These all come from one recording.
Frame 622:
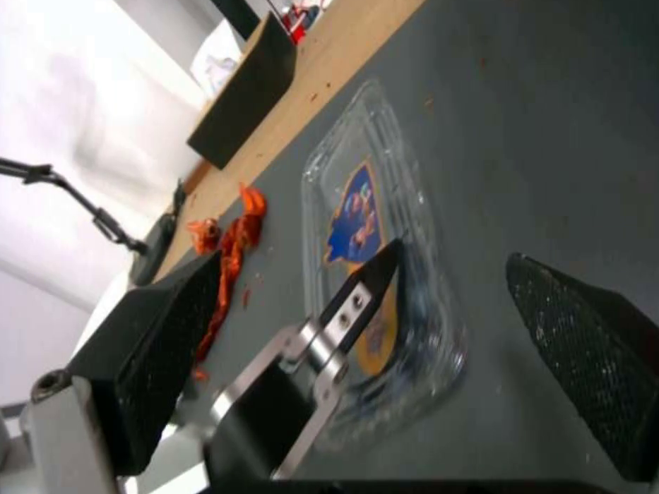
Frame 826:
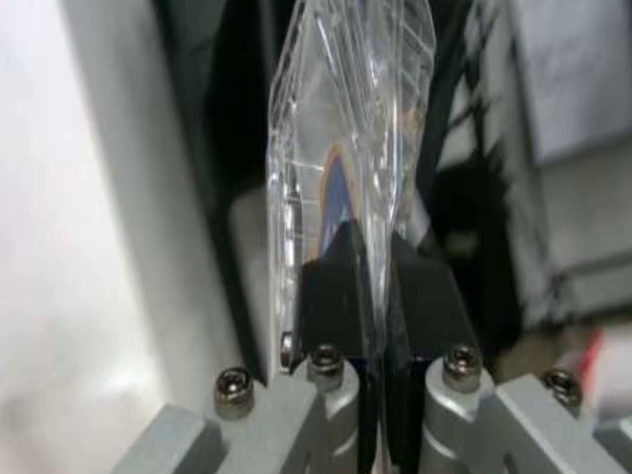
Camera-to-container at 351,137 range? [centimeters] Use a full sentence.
The container at 351,137 appears at a camera distance of 14.3 centimetres.

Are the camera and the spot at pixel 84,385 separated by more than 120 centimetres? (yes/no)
no

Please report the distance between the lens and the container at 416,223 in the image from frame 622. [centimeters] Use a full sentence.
The container at 416,223 in the image from frame 622 is at a depth of 25.6 centimetres.

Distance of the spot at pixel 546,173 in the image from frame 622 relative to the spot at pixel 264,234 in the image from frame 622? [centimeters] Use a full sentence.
The direct distance between the spot at pixel 264,234 in the image from frame 622 and the spot at pixel 546,173 in the image from frame 622 works out to 31.1 centimetres.

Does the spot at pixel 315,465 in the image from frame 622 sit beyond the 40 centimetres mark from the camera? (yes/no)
no

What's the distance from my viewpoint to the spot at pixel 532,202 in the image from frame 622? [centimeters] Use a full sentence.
The spot at pixel 532,202 in the image from frame 622 sits 20.2 centimetres from the camera.

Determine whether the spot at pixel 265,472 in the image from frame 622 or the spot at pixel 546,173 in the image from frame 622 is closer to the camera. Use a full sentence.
In the comparison between the spot at pixel 265,472 in the image from frame 622 and the spot at pixel 546,173 in the image from frame 622, the closer to the camera is the spot at pixel 265,472 in the image from frame 622.

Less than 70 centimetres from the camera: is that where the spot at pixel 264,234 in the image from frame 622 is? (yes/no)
yes

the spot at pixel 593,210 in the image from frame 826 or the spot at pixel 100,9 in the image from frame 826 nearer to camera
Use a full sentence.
The spot at pixel 593,210 in the image from frame 826 and the spot at pixel 100,9 in the image from frame 826 differ in depth, and the closer of them is the spot at pixel 100,9 in the image from frame 826.

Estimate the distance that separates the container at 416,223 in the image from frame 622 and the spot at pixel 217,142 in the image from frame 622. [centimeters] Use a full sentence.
A string stretched from the container at 416,223 in the image from frame 622 to the spot at pixel 217,142 in the image from frame 622 would measure 51.2 centimetres.

